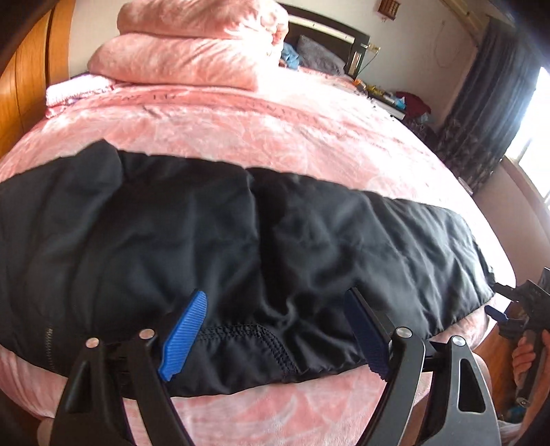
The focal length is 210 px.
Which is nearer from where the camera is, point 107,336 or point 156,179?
point 107,336

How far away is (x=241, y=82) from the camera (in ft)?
1.589

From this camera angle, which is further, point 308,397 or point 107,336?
point 308,397

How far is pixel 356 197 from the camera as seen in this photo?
0.232 metres

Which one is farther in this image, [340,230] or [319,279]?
[340,230]

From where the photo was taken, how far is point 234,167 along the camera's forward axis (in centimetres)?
20.5

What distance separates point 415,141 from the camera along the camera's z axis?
723 millimetres

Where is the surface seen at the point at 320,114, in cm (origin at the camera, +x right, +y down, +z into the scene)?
(13.1, -33.4, 51.5)

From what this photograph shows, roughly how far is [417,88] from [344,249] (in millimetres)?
2627

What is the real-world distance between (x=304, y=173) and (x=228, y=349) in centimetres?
25.1

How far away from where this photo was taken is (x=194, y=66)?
419 millimetres

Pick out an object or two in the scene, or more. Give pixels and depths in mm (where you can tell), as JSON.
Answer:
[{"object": "dark headboard", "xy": [327, 33]}, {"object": "pink bed", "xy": [275, 130], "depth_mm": 361}]

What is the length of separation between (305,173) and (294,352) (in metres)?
0.242

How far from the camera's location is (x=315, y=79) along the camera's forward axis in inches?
38.87

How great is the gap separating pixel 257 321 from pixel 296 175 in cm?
15.7

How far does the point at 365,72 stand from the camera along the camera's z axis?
4.780 ft

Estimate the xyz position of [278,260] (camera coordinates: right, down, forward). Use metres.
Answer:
(0.004, 0.020, 0.162)

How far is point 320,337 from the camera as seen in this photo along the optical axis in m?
0.139
